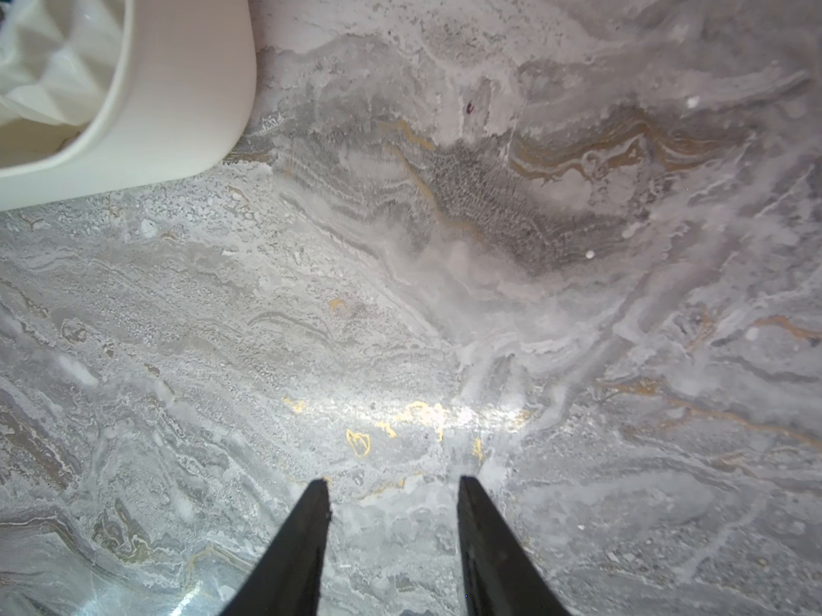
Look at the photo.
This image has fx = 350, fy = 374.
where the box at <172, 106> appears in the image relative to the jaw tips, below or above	above
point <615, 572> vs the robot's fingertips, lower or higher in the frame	lower
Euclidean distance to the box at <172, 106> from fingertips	5 in
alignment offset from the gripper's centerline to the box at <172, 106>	left: 3 in, up: 4 in
